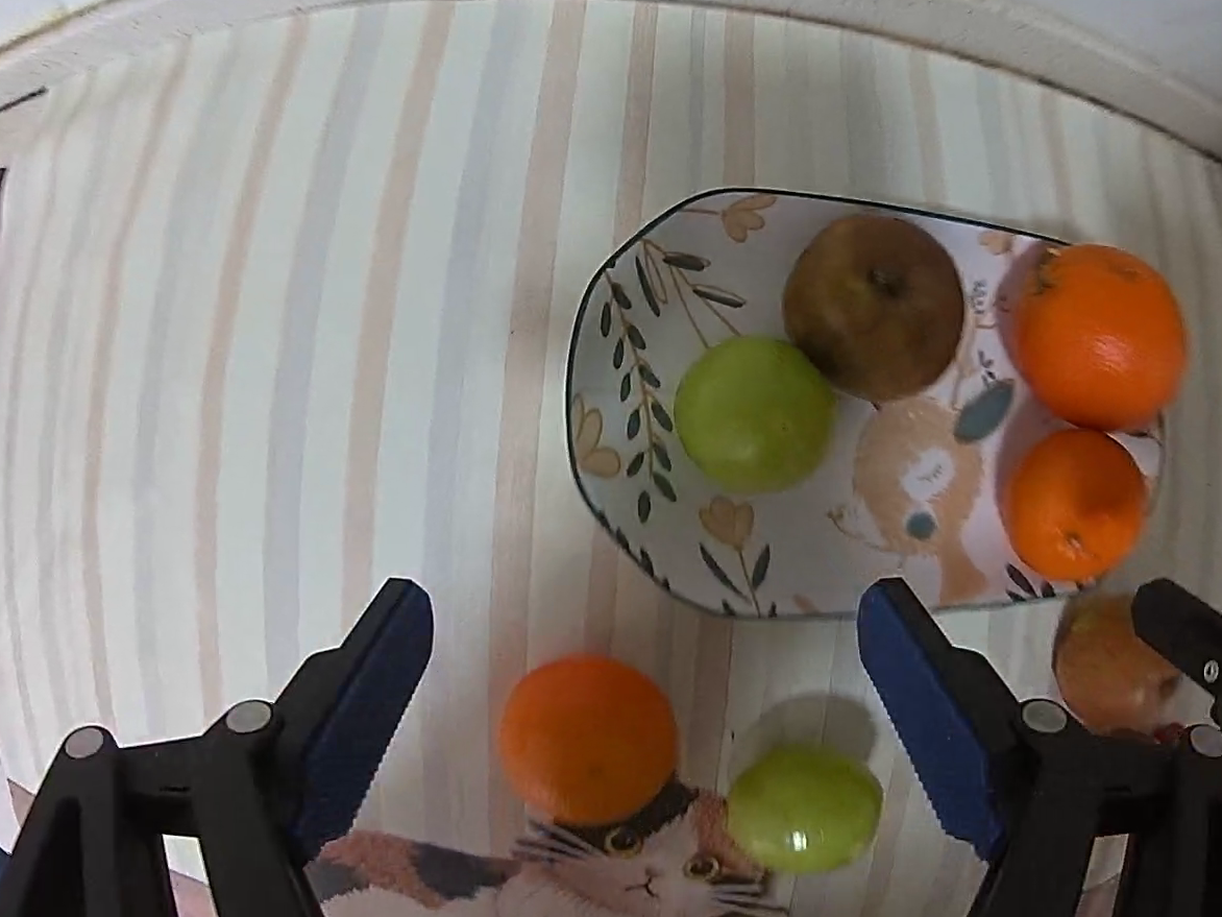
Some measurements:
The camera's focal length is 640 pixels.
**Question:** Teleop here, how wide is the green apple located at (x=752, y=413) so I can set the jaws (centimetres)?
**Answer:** About 5.0cm, judging by the image.

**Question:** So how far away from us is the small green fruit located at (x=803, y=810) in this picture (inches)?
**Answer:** Estimated at 7.5in.

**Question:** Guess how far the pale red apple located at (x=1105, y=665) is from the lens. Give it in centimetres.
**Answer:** That's 20.5cm.

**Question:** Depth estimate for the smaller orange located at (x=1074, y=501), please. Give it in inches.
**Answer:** 7.6in from the camera.

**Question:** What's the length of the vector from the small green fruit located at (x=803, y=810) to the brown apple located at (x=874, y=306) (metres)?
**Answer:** Roughly 0.174m in a straight line.

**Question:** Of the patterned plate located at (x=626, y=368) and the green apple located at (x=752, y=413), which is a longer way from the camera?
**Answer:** I'd go with the patterned plate.

